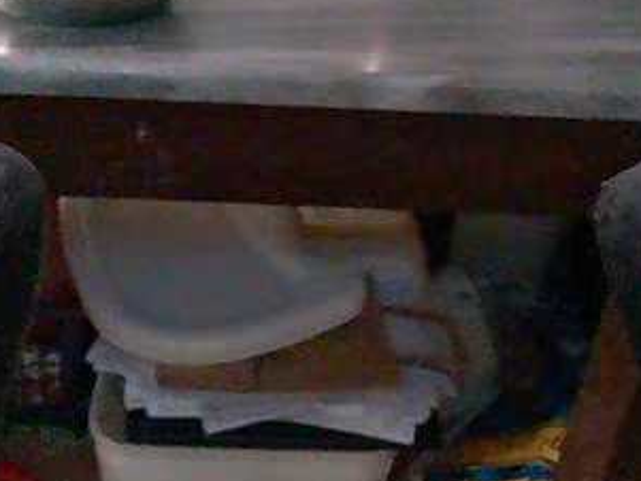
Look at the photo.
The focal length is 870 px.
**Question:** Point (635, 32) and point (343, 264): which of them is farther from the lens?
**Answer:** Point (343, 264) is further.

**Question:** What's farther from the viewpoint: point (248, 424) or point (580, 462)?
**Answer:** Probably point (248, 424).

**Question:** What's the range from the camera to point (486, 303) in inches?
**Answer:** About 42.0 inches.

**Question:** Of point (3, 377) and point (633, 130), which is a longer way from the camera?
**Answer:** I think point (633, 130).

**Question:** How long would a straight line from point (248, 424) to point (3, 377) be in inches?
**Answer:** Looks like 31.7 inches.

